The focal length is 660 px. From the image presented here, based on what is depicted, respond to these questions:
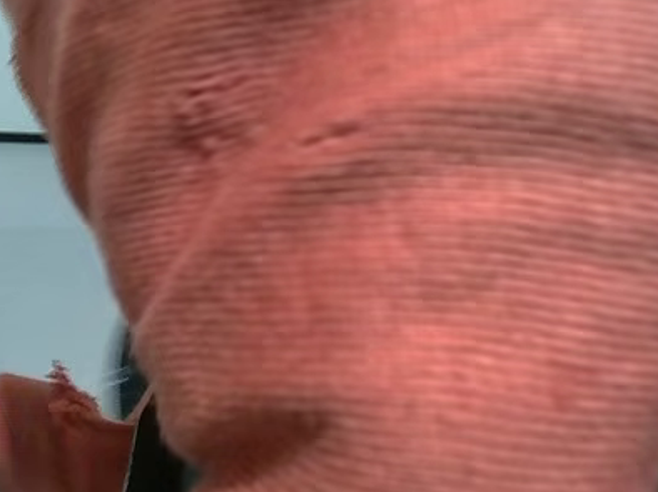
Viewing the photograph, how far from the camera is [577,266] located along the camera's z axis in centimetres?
6.1

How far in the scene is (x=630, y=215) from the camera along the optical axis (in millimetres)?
61

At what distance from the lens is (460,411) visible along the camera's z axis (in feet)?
0.19

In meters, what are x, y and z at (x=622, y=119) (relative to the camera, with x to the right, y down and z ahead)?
(0.026, -0.011, 0.060)

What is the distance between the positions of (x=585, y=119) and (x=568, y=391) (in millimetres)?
24

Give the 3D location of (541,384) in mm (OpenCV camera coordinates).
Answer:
(19, 12, 60)

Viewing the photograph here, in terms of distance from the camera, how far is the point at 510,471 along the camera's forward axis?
2.30 inches

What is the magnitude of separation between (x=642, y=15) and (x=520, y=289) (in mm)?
27

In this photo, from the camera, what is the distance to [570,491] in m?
0.06

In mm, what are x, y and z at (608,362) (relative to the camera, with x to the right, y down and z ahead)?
(24, 10, 61)

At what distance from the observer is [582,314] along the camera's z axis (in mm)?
61

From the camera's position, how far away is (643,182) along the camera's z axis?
6.1 centimetres

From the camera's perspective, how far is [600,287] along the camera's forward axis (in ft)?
0.20

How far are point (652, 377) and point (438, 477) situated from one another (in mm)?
21

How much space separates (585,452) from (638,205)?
2.2cm

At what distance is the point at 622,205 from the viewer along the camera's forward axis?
0.06 m
